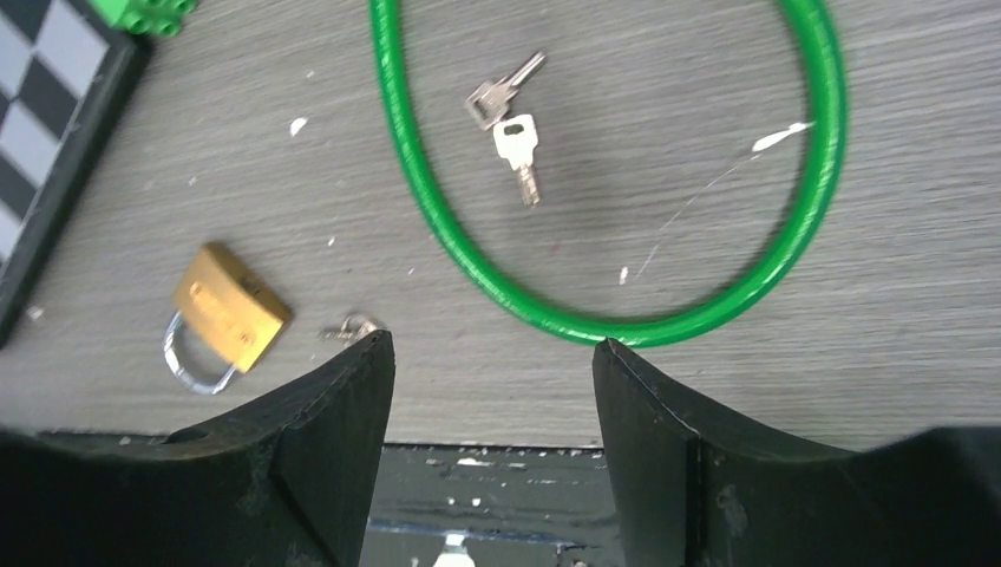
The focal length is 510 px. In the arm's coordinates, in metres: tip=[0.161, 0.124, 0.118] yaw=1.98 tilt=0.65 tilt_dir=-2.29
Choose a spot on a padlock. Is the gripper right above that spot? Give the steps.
Padlock: at (230, 310)
Where the gripper would land: (566, 256)
Error right in the picture ~ -0.191 m
Error up in the picture ~ -0.041 m
Picture right, in the arm's axes = (cos(yaw), sin(yaw)) = (cos(1.98), sin(1.98)) = (-0.398, 0.917)
Picture up, in the arm's axes = (-sin(yaw), cos(yaw)) = (-0.917, -0.398)
Move = error right * picture right + error up * picture up = -0.191 * (-0.398, 0.917) + (-0.041) * (-0.917, -0.398) = (0.114, -0.159) m
Target = tip + move = (0.161, 0.124) + (0.114, -0.159) = (0.275, -0.035) m
Length of the move = sqrt(0.114**2 + (-0.159)**2) = 0.196 m
Lined up (within 0.02 m)? 0.196 >= 0.02, so no
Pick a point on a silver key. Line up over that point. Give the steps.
Silver key: at (488, 106)
Where the gripper would land: (566, 256)
Error right in the picture ~ -0.038 m
Error up in the picture ~ 0.069 m
Picture right, in the arm's axes = (cos(yaw), sin(yaw)) = (cos(1.98), sin(1.98)) = (-0.398, 0.917)
Picture up, in the arm's axes = (-sin(yaw), cos(yaw)) = (-0.917, -0.398)
Move = error right * picture right + error up * picture up = -0.038 * (-0.398, 0.917) + 0.069 * (-0.917, -0.398) = (-0.048, -0.062) m
Target = tip + move = (0.161, 0.124) + (-0.048, -0.062) = (0.113, 0.062) m
Length of the move = sqrt((-0.048)**2 + (-0.062)**2) = 0.078 m
Lined up before the move (within 0.02 m)? 0.078 >= 0.02, so no
